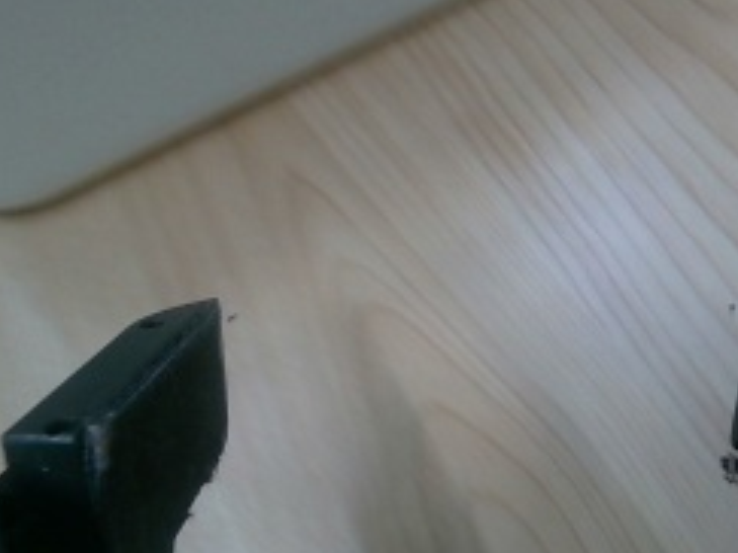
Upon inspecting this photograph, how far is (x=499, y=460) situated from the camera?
0.438 feet

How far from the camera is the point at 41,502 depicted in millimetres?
66

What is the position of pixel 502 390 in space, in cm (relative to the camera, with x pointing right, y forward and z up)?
(2.9, 14.1, -2.5)

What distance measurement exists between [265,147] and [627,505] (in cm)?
13.1

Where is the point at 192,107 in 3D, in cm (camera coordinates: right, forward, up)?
(-4.9, 19.2, 4.7)

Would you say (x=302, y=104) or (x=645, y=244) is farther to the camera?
(x=302, y=104)

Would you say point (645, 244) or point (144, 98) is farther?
point (144, 98)

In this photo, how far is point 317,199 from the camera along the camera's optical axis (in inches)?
6.97

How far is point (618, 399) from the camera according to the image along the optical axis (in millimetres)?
134

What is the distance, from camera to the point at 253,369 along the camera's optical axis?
0.157 metres

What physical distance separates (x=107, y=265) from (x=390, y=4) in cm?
10.9

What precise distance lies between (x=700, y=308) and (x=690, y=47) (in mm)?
80

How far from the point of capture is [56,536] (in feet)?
0.219

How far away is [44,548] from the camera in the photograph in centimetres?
6.7

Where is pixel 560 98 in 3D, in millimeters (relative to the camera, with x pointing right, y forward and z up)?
(52, 177, 48)

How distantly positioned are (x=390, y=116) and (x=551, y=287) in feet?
0.226

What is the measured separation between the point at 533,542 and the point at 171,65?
0.147 metres

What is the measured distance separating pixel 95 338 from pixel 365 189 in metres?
0.079

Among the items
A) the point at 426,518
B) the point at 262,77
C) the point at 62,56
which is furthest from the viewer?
the point at 262,77

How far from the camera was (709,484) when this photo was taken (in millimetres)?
122

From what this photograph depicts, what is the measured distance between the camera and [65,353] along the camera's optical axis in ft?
0.562

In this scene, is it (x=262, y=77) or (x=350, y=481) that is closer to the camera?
(x=350, y=481)

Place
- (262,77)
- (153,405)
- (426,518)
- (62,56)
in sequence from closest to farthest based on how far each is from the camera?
(153,405) → (426,518) → (62,56) → (262,77)
